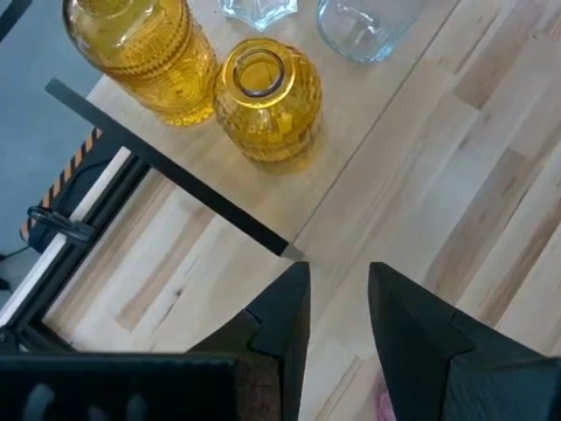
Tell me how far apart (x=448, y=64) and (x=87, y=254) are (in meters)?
0.46

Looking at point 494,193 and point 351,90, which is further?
point 494,193

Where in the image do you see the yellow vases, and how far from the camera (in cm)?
[267,99], 18.4 cm

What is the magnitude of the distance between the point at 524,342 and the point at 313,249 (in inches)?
9.27

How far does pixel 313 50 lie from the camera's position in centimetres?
28.5

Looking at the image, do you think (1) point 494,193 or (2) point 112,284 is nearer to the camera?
(1) point 494,193

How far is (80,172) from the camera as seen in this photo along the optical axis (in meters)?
1.37

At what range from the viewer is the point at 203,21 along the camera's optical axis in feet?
0.99

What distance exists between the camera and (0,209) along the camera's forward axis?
1.41 meters

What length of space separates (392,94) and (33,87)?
5.246 feet

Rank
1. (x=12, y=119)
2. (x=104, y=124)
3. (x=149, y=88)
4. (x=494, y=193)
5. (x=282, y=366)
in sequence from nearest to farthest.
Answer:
(x=282, y=366)
(x=149, y=88)
(x=104, y=124)
(x=494, y=193)
(x=12, y=119)

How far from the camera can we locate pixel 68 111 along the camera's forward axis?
56.41 inches

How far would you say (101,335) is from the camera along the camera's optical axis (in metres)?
0.43

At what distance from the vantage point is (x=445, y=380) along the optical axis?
6.0cm

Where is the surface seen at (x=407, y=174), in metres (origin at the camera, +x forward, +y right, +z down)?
(0.406, 0.139, -0.039)

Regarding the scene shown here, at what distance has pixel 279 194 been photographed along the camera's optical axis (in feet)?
0.89

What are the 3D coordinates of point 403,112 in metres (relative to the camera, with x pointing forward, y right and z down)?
(0.416, 0.139, -0.110)

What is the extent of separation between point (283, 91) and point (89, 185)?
52.82 inches
